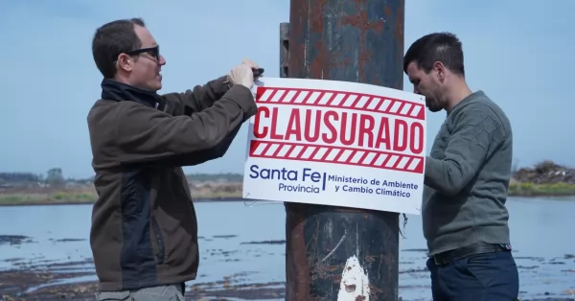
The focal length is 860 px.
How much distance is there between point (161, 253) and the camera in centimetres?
377

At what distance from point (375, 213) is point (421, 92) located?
43.7 inches

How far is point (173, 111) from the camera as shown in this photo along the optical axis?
14.1 feet

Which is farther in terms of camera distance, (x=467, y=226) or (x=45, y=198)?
(x=45, y=198)

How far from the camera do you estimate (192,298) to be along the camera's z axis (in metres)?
14.5

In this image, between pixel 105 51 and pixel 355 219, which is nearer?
pixel 355 219

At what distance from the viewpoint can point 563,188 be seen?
52750 millimetres

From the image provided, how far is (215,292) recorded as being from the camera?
15.2 m

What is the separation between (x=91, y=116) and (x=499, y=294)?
209 centimetres

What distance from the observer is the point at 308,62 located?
345 centimetres

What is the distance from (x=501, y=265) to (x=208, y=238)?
21.5 meters

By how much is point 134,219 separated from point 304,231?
816 mm

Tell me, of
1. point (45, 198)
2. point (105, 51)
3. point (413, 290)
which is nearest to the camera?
point (105, 51)

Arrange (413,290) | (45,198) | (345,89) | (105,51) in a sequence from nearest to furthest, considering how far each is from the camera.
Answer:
(345,89)
(105,51)
(413,290)
(45,198)

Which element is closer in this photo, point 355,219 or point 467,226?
point 355,219

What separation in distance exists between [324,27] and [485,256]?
57.9 inches

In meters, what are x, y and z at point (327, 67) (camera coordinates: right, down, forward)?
(0.16, -0.33, 3.41)

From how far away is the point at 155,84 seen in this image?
4.02 m

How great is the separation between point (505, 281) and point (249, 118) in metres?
1.53

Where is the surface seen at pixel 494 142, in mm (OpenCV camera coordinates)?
(996, -39, 4125)

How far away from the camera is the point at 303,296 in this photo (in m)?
3.40

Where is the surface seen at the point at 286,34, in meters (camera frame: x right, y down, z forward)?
(-0.01, -0.49, 3.67)

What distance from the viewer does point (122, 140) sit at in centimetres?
375
